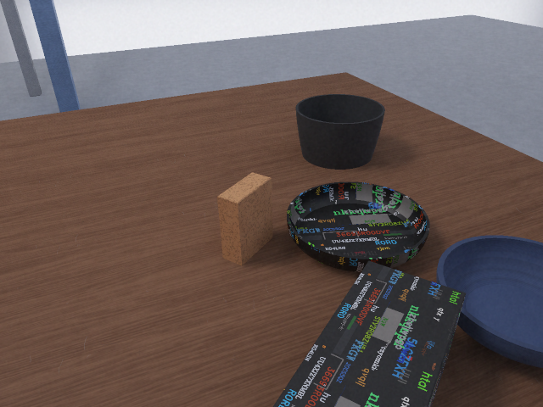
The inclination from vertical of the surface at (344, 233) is 90 degrees.
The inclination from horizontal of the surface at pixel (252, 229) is 90 degrees.
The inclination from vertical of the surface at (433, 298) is 90 degrees.
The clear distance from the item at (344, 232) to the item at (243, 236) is 1.4cm.
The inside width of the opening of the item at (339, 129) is 11.2cm.
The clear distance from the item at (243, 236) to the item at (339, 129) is 15.9cm.
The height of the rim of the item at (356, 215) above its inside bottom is 2.2cm.
